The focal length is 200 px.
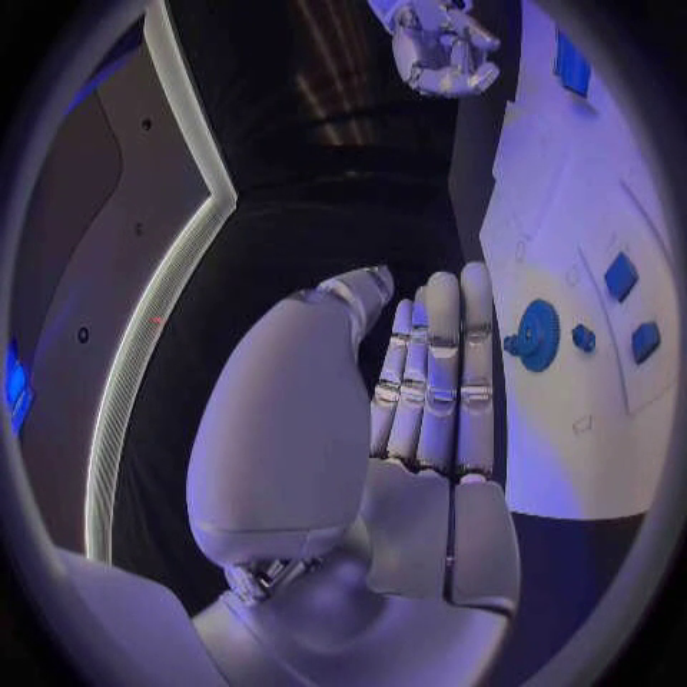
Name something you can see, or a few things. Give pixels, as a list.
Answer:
- gear [538, 334]

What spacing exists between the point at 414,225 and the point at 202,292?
130.1 centimetres

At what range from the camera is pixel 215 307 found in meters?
0.957

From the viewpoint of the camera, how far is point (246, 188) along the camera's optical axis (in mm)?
1231

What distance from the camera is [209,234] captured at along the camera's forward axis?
1.216 meters

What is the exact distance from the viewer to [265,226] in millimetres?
1101

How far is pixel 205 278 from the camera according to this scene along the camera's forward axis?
42.72 inches

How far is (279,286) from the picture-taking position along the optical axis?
884 mm

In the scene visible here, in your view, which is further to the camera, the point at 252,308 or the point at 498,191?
the point at 252,308

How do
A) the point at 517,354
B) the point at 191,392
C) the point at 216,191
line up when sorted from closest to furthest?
1. the point at 517,354
2. the point at 191,392
3. the point at 216,191

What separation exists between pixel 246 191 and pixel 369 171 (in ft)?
3.233

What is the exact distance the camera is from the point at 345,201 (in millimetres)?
1010

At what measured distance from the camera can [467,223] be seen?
37.0 centimetres

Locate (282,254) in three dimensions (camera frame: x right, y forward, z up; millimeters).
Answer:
(-338, 965, 386)

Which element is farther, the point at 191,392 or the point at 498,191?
the point at 191,392

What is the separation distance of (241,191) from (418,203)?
1.354 m

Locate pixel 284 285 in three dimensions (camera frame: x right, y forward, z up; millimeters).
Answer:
(-294, 880, 223)

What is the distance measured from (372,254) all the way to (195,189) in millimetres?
1424
